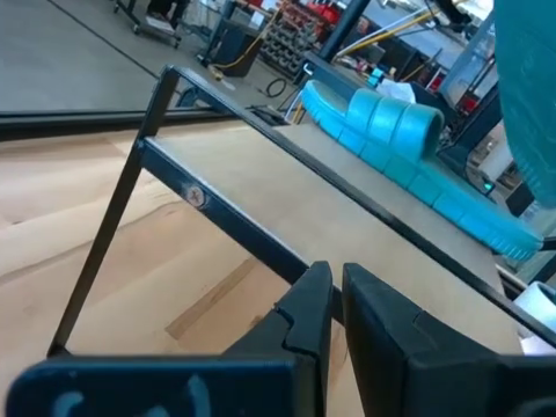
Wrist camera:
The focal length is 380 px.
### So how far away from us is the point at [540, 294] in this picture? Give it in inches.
About 23.8in.

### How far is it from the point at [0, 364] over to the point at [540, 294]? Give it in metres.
About 0.719m.

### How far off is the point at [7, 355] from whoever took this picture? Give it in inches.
About 9.4in.

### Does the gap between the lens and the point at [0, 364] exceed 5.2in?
Yes.

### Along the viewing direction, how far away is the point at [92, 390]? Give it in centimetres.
About 3.6cm.

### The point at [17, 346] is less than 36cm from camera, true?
Yes.

